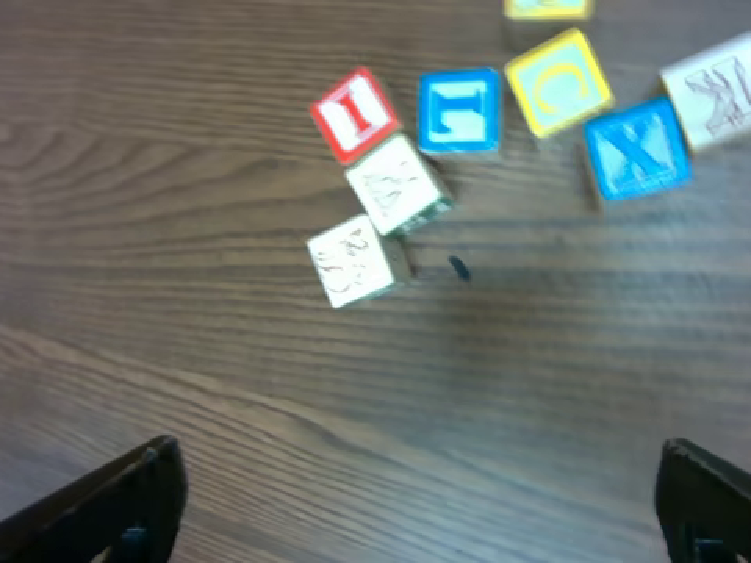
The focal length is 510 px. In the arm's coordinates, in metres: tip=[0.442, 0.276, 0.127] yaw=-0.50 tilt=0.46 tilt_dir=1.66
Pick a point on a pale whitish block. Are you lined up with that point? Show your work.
Pale whitish block: pixel (723, 88)
Going straight down, the gripper lands at: (500, 344)
Gap right in the picture ≈ 0.077 m
Gap up in the picture ≈ 0.095 m
Picture right, in the arm's axes = (cos(yaw), sin(yaw)) = (cos(-0.50), sin(-0.50)) = (0.878, -0.479)
Picture up, in the arm's axes = (-sin(yaw), cos(yaw)) = (0.479, 0.878)
Move = gap right × picture right + gap up × picture up = 0.077 × (0.878, -0.479) + 0.095 × (0.479, 0.878) = (0.113, 0.047) m
Goal = tip + move = (0.442, 0.276) + (0.113, 0.047) = (0.555, 0.323) m
Length of the move = √(0.113² + 0.047²) = 0.122 m
Lined up (within 0.02 m)? 0.122 ≥ 0.02, so no
